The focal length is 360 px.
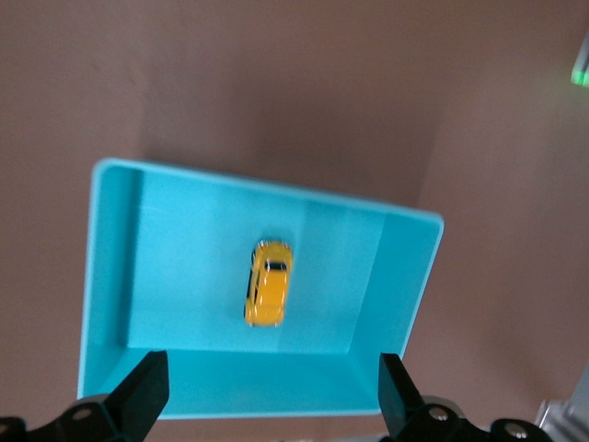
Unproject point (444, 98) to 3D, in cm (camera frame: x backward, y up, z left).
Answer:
(-41.5, 14.7, -17.3)

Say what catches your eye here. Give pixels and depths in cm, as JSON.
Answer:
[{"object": "bin", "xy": [108, 276], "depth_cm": 31.9}, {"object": "car", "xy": [269, 283], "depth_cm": 39.0}]

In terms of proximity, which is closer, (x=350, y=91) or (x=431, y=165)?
(x=350, y=91)

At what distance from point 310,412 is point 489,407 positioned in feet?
1.30

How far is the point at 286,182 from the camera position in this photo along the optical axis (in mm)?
400

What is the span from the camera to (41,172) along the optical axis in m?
0.34

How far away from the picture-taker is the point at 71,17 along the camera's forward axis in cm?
30.8

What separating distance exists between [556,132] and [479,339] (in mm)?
317

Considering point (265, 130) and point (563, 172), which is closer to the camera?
point (265, 130)

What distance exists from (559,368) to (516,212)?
1.096ft

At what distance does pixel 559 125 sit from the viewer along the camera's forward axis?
466mm

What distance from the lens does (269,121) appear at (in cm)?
37.4

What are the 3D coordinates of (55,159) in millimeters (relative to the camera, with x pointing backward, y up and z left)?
(-337, 62, 231)

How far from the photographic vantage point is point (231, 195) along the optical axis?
15.09 inches

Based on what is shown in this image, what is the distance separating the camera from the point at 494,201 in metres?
0.48

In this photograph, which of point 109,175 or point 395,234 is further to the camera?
point 395,234

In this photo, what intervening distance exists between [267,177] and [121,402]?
0.30 metres

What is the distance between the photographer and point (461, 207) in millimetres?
467
